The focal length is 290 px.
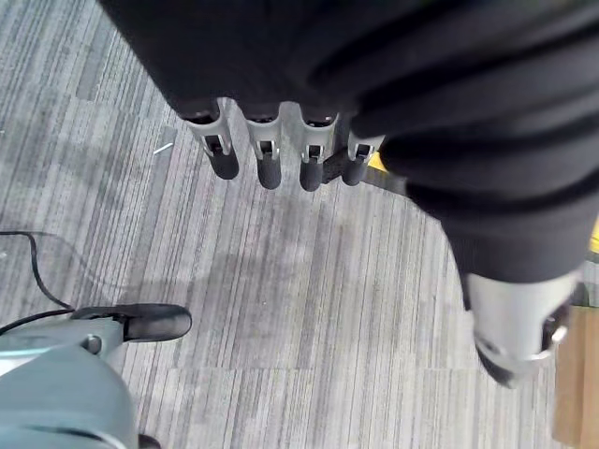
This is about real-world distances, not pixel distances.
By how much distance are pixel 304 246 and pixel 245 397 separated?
1.101ft

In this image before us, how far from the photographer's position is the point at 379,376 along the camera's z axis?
723 mm

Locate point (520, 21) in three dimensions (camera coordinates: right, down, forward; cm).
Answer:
(2.9, -2.9, 3.9)

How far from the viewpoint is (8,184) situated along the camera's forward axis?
46.7 centimetres

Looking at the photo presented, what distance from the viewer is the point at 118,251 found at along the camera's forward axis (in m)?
0.520

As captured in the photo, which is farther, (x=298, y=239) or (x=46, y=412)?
(x=298, y=239)

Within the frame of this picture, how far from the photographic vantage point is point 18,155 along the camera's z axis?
473 millimetres

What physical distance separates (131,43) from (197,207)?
525mm

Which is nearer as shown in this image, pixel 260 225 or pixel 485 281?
pixel 485 281

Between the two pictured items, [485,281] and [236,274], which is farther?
[236,274]

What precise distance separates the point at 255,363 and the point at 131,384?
225 mm

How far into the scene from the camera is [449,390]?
82.9 centimetres

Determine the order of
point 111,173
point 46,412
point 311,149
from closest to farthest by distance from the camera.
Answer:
1. point 46,412
2. point 311,149
3. point 111,173

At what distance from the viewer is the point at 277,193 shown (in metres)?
0.619

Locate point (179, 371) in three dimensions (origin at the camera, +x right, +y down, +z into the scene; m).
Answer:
(-0.242, 0.249, 0.550)

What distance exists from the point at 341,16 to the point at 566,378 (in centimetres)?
160.6

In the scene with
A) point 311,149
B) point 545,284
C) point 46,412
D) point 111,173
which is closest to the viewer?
point 545,284

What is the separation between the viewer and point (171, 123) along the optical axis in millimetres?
551

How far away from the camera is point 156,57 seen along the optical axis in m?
0.071

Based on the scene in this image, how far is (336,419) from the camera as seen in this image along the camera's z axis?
2.211 feet

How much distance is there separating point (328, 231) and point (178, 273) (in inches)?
12.95

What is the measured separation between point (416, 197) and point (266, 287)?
558 millimetres

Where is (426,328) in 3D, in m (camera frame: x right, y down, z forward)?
(0.324, 0.241, 0.791)
